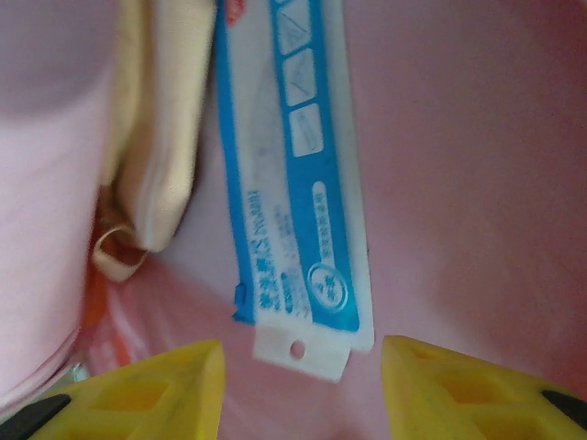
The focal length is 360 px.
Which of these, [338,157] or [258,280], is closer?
[338,157]

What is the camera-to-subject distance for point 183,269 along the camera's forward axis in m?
0.225

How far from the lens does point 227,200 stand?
0.187 metres

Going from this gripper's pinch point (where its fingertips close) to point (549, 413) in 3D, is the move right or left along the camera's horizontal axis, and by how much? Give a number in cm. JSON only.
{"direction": "right", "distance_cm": 3.8}

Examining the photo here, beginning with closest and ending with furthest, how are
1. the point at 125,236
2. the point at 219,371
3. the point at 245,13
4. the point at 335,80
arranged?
the point at 219,371 → the point at 335,80 → the point at 245,13 → the point at 125,236

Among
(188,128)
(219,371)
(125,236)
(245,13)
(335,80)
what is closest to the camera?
(219,371)

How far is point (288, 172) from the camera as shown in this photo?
15.2cm

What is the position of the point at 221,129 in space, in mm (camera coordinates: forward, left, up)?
(181, 36, 47)

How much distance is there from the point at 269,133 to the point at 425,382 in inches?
4.66

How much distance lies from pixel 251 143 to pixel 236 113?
18 mm

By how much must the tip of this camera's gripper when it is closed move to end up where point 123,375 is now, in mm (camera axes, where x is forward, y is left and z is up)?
(-21, 36, 4)

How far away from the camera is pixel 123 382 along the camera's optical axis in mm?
71

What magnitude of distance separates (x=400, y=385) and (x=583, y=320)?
2.01 inches

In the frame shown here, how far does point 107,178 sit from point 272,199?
15.6cm

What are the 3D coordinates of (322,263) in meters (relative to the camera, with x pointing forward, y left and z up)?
(0.145, -0.012, -0.016)

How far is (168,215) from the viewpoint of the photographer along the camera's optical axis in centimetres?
21.3

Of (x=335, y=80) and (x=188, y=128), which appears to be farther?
(x=188, y=128)

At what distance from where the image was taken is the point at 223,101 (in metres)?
0.177

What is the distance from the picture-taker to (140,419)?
0.058 m

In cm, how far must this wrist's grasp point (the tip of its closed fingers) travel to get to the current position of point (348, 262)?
5.1

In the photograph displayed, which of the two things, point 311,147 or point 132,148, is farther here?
point 132,148

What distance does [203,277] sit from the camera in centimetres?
21.2

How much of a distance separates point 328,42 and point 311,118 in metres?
0.027

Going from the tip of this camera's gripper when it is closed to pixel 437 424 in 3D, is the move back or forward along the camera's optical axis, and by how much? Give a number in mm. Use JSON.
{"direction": "back", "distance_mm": 36}

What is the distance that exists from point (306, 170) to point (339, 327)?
6.4cm

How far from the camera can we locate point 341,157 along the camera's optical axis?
0.132 meters

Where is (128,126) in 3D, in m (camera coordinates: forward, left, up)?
(0.244, 0.111, 0.066)
